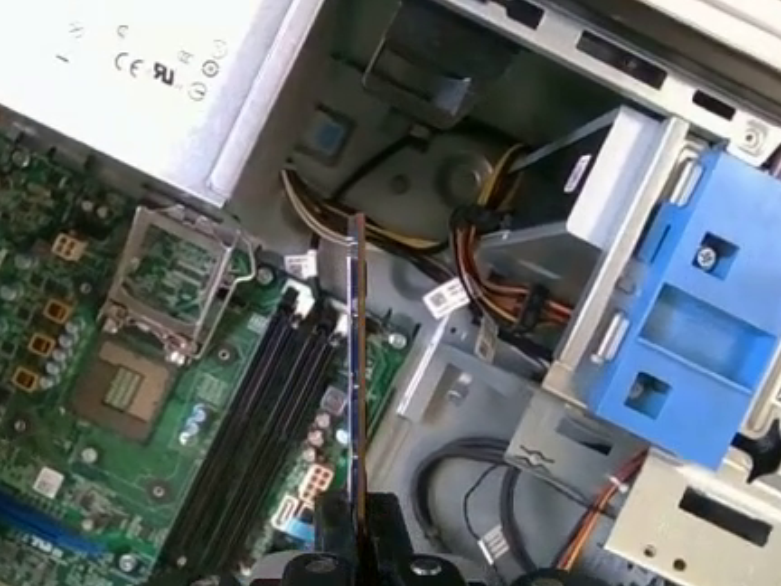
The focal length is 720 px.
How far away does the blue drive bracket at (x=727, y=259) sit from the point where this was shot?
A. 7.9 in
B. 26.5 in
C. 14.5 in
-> A
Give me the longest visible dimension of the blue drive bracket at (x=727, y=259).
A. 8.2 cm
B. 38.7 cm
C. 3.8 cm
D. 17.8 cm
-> A
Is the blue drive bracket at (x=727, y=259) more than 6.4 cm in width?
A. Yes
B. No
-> B
